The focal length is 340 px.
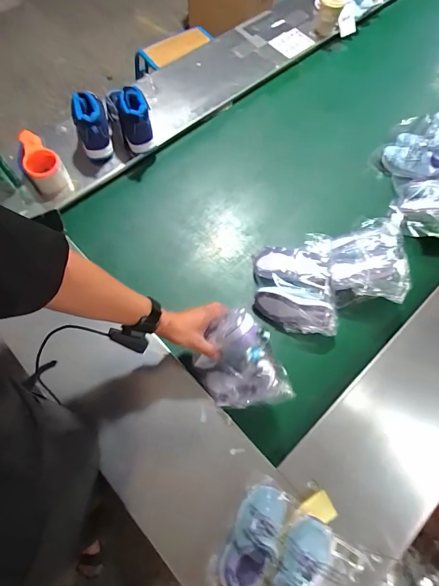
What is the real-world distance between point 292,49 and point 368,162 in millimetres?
510

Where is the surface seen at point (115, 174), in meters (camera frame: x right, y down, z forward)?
(-0.282, -0.321, 0.912)

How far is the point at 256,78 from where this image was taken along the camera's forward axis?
3.581ft

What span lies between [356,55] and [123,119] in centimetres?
89.9

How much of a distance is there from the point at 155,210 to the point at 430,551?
121.8 cm

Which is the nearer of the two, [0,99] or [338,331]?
[338,331]

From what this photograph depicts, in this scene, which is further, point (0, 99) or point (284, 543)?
point (0, 99)

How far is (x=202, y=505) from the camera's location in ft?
2.03

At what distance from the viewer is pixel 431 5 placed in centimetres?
127.9

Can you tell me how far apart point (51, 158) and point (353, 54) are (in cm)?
109.9

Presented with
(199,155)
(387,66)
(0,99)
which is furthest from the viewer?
(0,99)

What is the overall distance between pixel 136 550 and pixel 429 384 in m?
1.05

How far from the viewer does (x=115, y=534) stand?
113.7cm

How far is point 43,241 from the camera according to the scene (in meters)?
0.39

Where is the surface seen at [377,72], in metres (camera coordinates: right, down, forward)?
(0.549, -0.764, 1.168)

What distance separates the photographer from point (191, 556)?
580 mm

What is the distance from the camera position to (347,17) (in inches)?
46.14

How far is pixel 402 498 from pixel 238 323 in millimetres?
492

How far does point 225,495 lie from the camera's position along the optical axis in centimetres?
62.6

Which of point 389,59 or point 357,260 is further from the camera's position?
point 389,59

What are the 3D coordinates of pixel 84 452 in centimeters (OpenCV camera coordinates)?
(-21.6, 25.5, 53.9)

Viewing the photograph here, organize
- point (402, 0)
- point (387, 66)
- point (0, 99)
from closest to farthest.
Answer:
1. point (387, 66)
2. point (402, 0)
3. point (0, 99)

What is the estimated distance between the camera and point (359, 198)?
3.026ft
